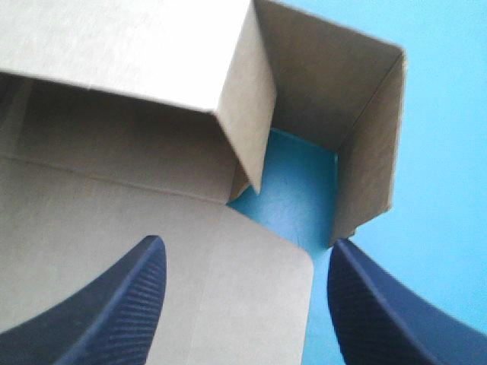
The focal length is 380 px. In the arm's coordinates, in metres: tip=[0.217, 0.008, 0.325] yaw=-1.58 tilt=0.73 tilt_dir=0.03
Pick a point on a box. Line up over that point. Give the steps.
Box: at (141, 106)
Going straight down, the gripper lands at: (249, 294)
Error right in the picture ≈ -0.125 m
Error up in the picture ≈ 0.197 m
Picture right, in the arm's axes = (cos(yaw), sin(yaw)) = (cos(-1.58), sin(-1.58)) = (-0.009, -1.000)
Picture up, in the arm's axes = (-sin(yaw), cos(yaw)) = (1.000, -0.009)
Move = error right * picture right + error up * picture up = -0.125 * (-0.009, -1.000) + 0.197 * (1.000, -0.009) = (0.198, 0.123) m
New position = tip + move = (0.217, 0.008) + (0.198, 0.123) = (0.415, 0.131) m
Distance to move = sqrt(0.198^2 + 0.123^2) = 0.233 m
Lined up before the move (within 0.02 m)? 0.233 >= 0.02, so no
